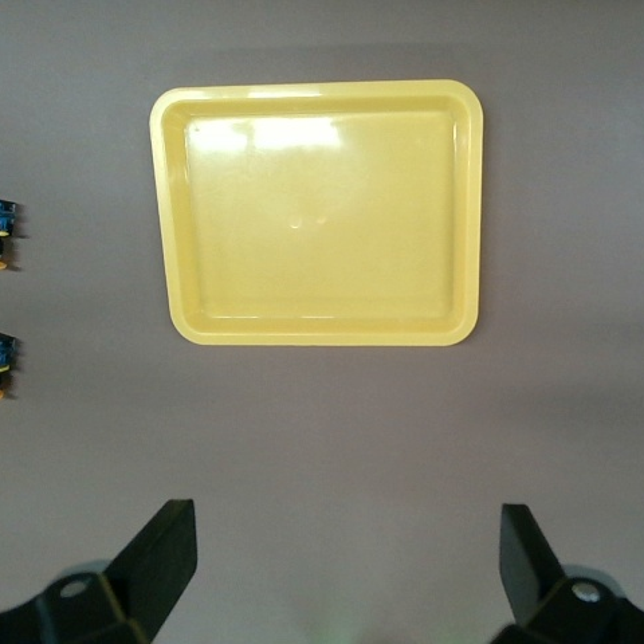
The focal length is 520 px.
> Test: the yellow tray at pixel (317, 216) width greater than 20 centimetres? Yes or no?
Yes.
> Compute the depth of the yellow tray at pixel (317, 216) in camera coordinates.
55.5 centimetres.
